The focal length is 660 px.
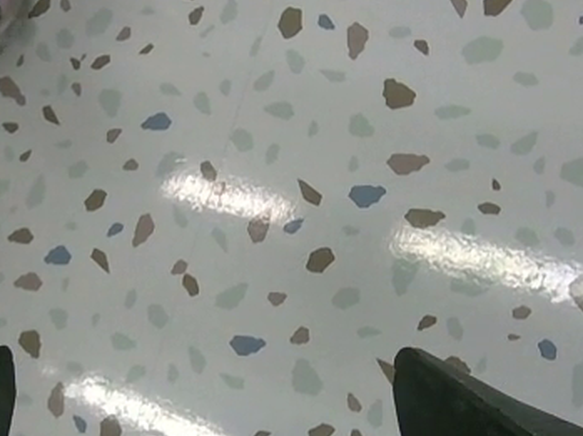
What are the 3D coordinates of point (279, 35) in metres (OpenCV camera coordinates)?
(-0.008, -0.104, 0.392)

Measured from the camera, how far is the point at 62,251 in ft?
1.30

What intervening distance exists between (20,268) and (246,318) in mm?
154

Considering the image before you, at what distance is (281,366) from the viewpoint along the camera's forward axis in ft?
1.14

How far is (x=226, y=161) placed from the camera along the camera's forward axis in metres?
0.38

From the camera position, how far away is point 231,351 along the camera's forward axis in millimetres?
357

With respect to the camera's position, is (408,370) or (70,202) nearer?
(408,370)

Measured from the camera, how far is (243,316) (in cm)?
36.0

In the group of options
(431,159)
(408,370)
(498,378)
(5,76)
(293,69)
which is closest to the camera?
(408,370)

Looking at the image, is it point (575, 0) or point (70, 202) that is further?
point (70, 202)

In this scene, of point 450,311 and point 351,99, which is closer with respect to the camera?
point 450,311

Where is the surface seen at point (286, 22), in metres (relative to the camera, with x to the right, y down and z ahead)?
(-0.004, -0.112, 0.393)

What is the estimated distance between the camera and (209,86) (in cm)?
39.6

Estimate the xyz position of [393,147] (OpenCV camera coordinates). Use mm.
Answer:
(53, -36, 362)

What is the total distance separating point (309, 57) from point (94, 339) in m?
0.20

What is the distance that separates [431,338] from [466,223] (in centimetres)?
6.1

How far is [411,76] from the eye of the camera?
14.50 inches

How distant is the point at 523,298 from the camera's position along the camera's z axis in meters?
0.33

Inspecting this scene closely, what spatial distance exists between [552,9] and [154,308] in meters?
0.26

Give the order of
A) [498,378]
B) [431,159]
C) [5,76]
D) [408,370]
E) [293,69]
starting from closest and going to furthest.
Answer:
[408,370]
[498,378]
[431,159]
[293,69]
[5,76]

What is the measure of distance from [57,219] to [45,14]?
143mm

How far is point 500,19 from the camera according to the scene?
364mm

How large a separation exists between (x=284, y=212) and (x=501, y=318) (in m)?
0.12
